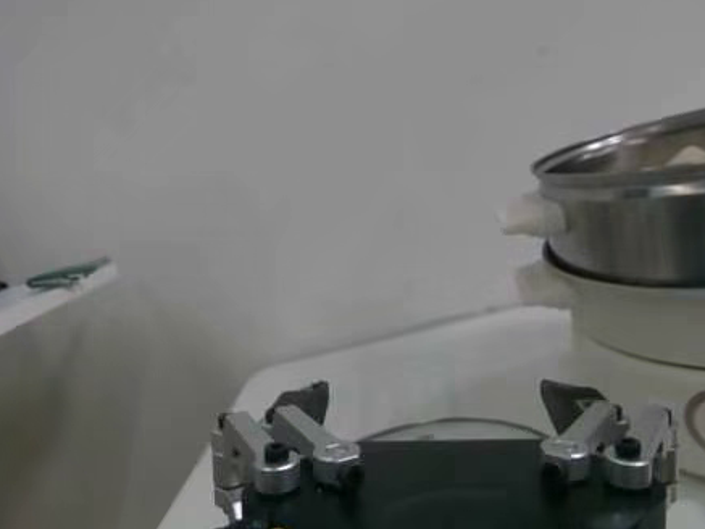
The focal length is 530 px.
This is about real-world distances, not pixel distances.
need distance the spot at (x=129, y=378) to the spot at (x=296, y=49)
53.4 cm
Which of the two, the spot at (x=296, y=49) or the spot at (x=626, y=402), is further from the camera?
The spot at (x=296, y=49)
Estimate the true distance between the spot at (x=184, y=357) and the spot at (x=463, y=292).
42.0 cm
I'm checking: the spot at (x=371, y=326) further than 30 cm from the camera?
Yep
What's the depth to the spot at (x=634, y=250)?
31.5 cm
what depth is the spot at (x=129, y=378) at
82.9 cm
